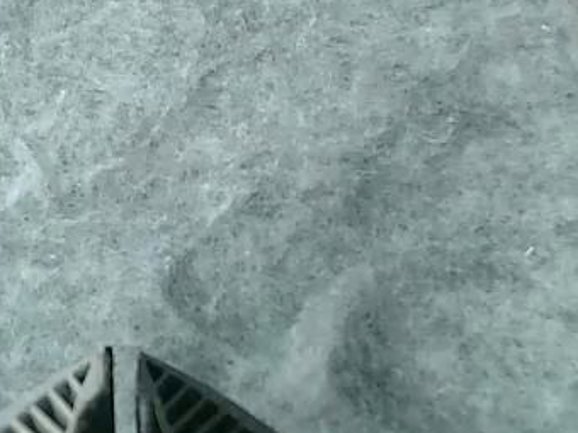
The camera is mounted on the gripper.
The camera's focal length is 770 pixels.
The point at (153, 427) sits 11.4cm from the camera.
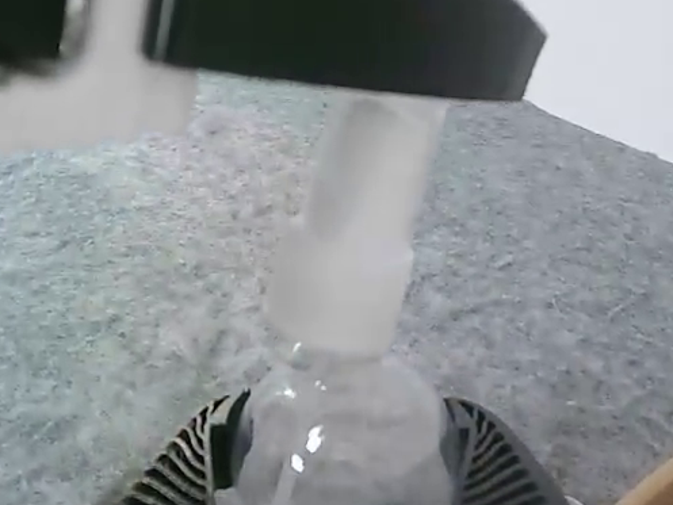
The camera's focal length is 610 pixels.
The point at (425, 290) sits 33.8cm from the camera.
